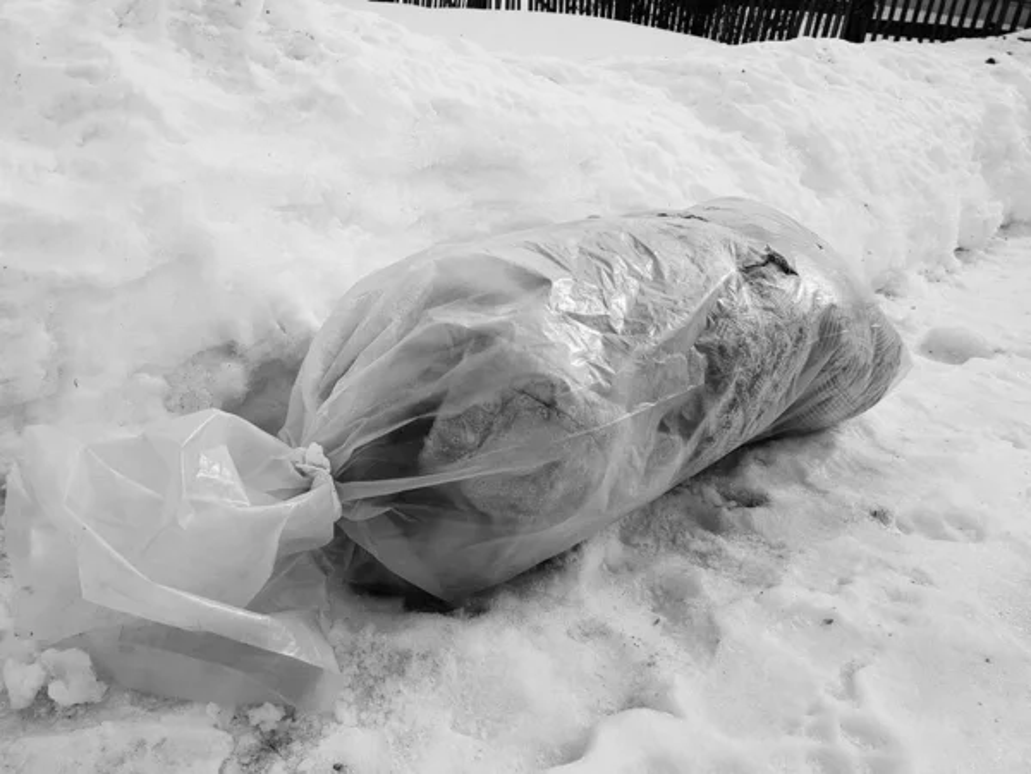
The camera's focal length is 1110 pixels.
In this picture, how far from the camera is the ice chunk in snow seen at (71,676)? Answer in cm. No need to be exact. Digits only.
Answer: 102
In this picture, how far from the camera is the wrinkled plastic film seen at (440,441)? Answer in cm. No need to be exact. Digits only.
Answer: 110
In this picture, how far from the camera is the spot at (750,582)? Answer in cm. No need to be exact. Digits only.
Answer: 122
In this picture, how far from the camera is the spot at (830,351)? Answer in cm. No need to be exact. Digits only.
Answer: 135
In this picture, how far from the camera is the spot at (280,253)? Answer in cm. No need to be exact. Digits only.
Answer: 138
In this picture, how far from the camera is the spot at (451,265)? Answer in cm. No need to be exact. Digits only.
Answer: 118
